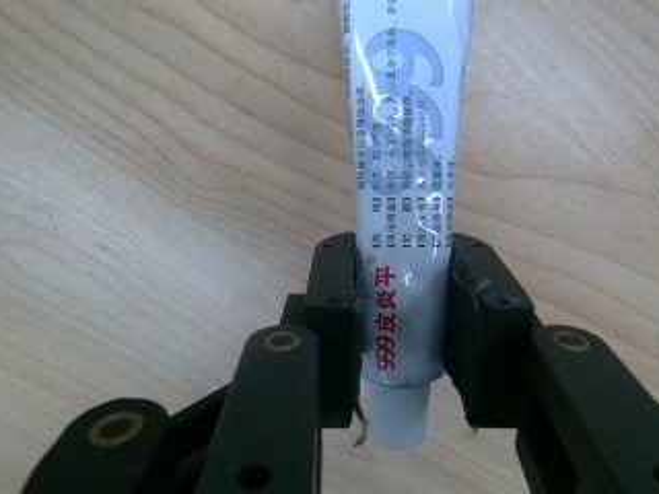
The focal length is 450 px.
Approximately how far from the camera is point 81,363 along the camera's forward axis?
168mm

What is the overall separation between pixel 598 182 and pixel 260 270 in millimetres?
112

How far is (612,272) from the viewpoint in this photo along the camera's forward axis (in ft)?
0.468

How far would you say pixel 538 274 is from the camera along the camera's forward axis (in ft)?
0.475

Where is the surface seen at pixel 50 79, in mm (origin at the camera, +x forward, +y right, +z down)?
(137, -82, -49)

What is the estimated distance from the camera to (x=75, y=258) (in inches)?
6.10

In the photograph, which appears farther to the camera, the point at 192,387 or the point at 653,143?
the point at 192,387

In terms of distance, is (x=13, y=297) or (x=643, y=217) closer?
(x=643, y=217)

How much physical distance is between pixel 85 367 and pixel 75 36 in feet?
0.364

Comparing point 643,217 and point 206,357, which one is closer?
point 643,217

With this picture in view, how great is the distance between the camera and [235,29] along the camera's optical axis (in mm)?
129

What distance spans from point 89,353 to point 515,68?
0.171m

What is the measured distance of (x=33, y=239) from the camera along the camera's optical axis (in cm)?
15.4

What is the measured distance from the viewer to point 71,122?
0.141 metres

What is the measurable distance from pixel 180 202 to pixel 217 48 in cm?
4.8

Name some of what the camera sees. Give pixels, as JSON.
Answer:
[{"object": "white ointment tube", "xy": [406, 155]}]

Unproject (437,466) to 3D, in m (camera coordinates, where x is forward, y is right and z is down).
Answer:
(0.172, 0.043, 0.086)

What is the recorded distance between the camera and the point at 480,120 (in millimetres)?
131
